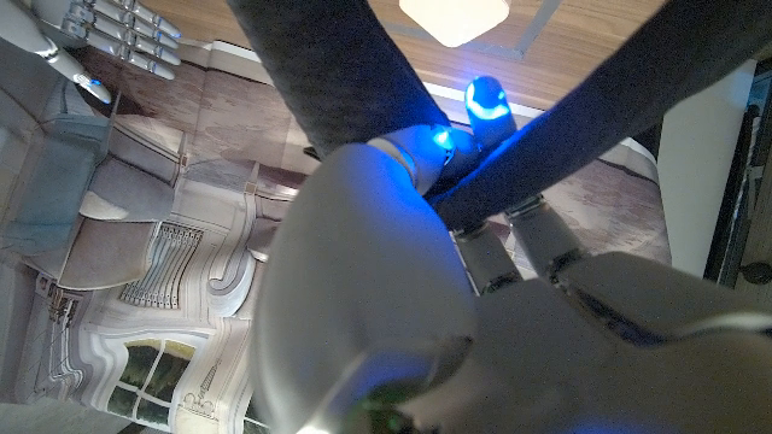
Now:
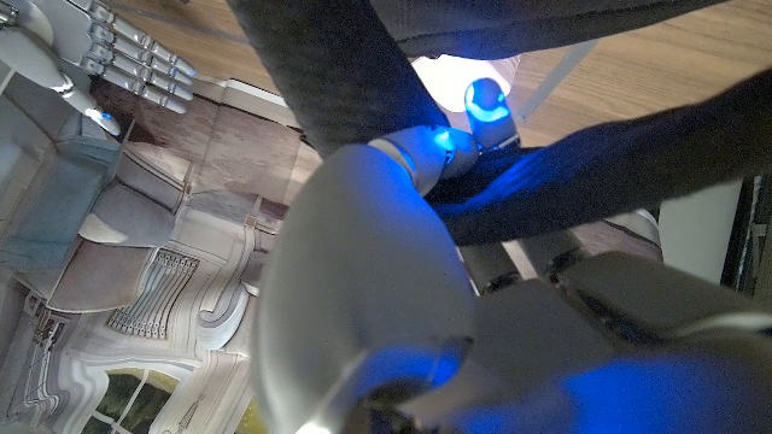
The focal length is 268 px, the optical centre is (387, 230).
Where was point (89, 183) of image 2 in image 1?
[82, 162]
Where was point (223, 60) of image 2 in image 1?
[206, 18]
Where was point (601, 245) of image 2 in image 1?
[600, 187]
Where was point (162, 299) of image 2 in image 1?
[170, 271]
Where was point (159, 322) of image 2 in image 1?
[170, 293]
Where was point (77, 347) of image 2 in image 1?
[94, 322]
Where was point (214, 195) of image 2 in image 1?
[210, 165]
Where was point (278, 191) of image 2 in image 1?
[274, 155]
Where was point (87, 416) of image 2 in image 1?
[112, 386]
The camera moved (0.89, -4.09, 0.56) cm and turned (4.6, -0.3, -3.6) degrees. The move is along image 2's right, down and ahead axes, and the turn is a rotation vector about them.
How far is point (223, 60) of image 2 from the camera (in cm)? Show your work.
Same point in image 1: (206, 18)
Lens distortion: small, but non-square pixels can throw off triangulation
Depth by eye ≈ 56.6 cm
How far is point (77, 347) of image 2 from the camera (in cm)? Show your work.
Same point in image 1: (94, 322)
Lens distortion: small, but non-square pixels can throw off triangulation
Depth by eye ≈ 60.5 cm
